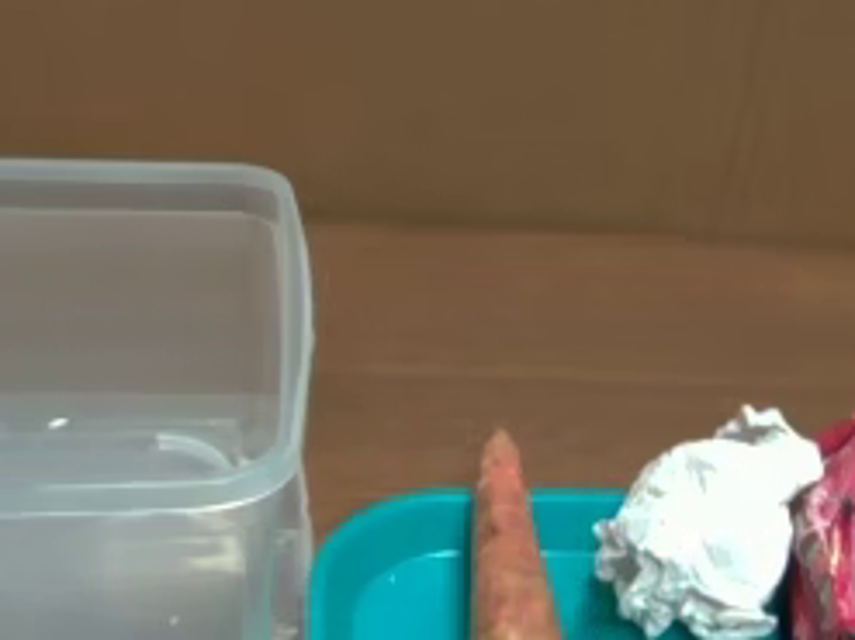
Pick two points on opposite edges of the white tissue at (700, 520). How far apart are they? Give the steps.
True size ≈ 5.0 cm
Opposite edges: (627, 498), (786, 546)
Size in pixels = sqrt((786 - 627)^2 + (546 - 498)^2) = 166 px
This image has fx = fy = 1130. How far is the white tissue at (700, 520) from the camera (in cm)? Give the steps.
Depth = focal length * true size / size in pixels = 1130 * 5.0 / 166 = 34.0 cm
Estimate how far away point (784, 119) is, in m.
0.598
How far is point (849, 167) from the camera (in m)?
0.614
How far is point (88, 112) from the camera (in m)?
0.583
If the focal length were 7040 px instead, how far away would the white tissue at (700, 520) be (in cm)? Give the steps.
Depth = focal length * true size / size in pixels = 7040 * 5.0 / 166 = 212.0 cm
